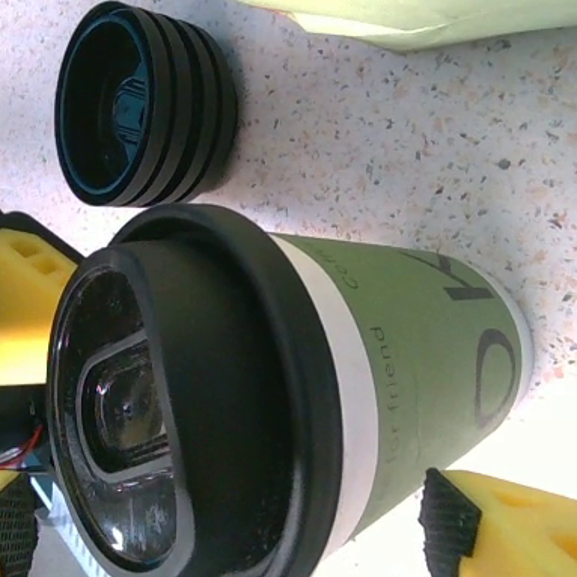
For a person standing where the camera is and facing the same way, which hand, left or right, is nearer to the black lid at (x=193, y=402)?
left
In a vertically flipped version of this photo, is the black lid on the left or right?
left
